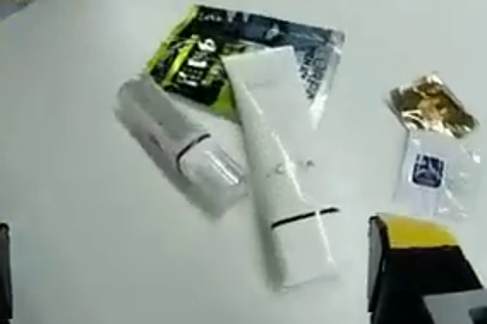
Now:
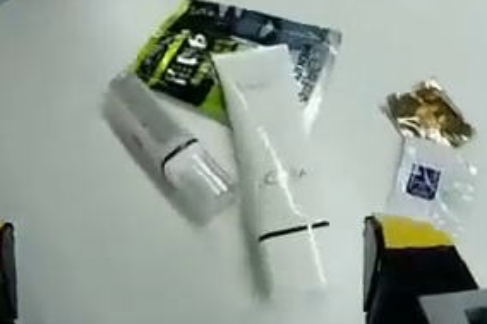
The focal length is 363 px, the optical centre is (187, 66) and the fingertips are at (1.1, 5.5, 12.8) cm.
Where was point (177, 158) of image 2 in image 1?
[191, 153]
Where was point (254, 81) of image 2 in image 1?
[262, 80]
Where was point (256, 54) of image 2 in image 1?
[263, 55]
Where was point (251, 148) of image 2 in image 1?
[260, 141]
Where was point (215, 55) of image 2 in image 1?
[224, 58]
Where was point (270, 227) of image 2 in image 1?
[280, 214]
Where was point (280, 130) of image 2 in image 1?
[288, 125]
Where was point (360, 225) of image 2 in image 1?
[366, 224]
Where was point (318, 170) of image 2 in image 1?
[325, 161]
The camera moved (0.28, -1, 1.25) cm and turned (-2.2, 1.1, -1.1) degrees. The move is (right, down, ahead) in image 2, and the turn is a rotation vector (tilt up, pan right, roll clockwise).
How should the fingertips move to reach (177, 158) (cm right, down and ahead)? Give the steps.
Match in image 1: (191, 153)
Lens distortion: small
With the camera's turn undone = (191, 153) rotated by (2.2, -1.1, 1.1) degrees = (183, 138)
Disparity in y = 138 − 158 = -20 px
Pixels from centre = 138 − 66 = 72 px
Depth = (focal length × move down − pixels from centre × move ahead) / disparity = (363 × (-1) − 72 × 1.25) / (-20) = (-363 − 90) / (-20) = -453 / (-20) = 22.6 cm
Right of the camera ≈ -0.6 cm
Down from the camera ≈ 5.9 cm
From the fingertips = (right, down, depth) − fingertips = (-0.6, 5.9, 22.6) − (1.1, 5.5, 12.8) = (-1.7, 0.4, 9.8) cm
Between the fingers? no
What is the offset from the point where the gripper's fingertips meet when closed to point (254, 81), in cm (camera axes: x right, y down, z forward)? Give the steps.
Match in image 1: (262, 80)
Lens distortion: small
With the camera's turn undone = (262, 80) rotated by (2.2, -1.1, 1.1) degrees = (255, 67)
Disparity in y = 67 − 81 = -14 px
Pixels from centre = 67 − 66 = 1 px
Depth = (focal length × move down − pixels from centre × move ahead) / disparity = (363 × (-1) − 1 × 1.25) / (-14) = (-363 − 1.25) / (-14) = -364.25 / (-14) = 26.0 cm
Right of the camera = (x − centre x) × depth / focal length = (254 − 187) × 26.0 / 363 = 4.8 cm
Down from the camera = (y − centre y) × depth / focal length = (81 − 66) × 26.0 / 363 = 1.1 cm
From the fingertips = (right, down, depth) − fingertips = (4.8, 1.1, 26.0) − (1.1, 5.5, 12.8) = (3.7, -4.4, 13.2) cm
Between the fingers? no
